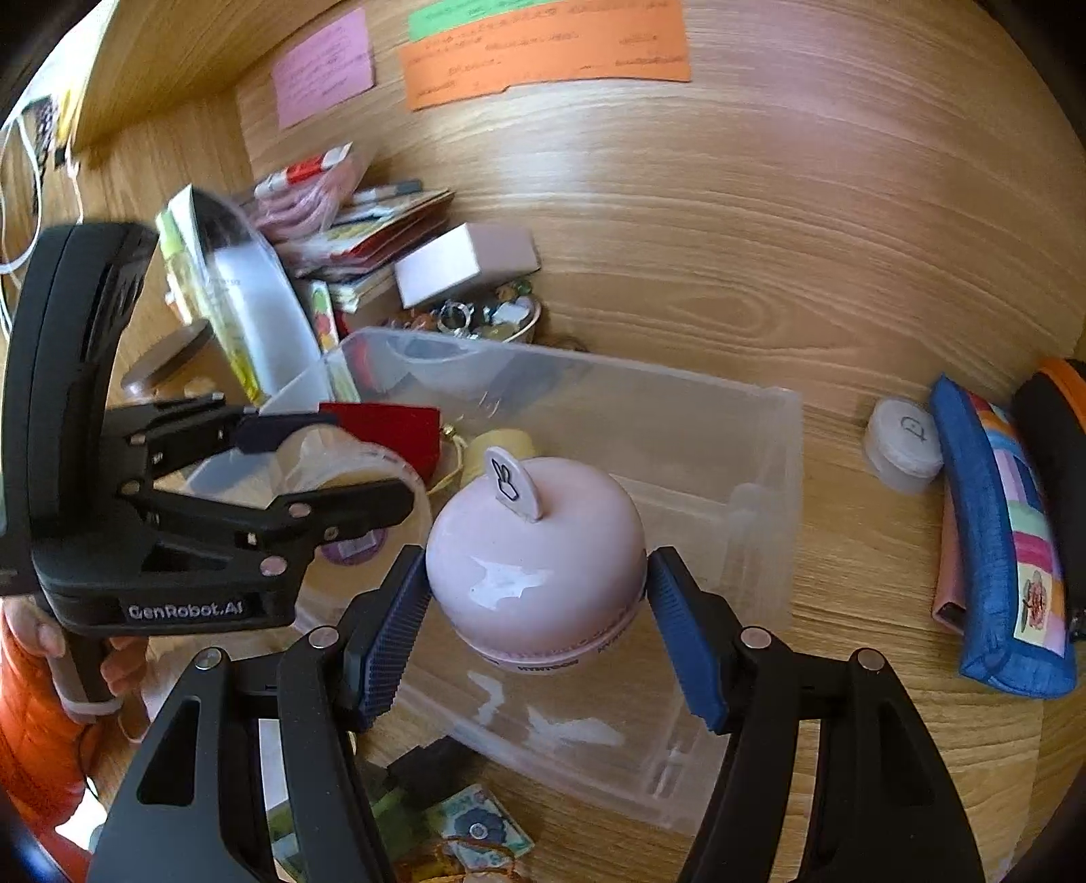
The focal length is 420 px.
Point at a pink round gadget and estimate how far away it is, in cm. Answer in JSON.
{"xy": [537, 553], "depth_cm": 9.1}
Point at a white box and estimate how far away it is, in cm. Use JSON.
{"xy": [473, 255], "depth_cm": 22.6}
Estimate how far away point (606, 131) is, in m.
0.201
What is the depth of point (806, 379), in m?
0.245
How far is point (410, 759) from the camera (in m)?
0.118
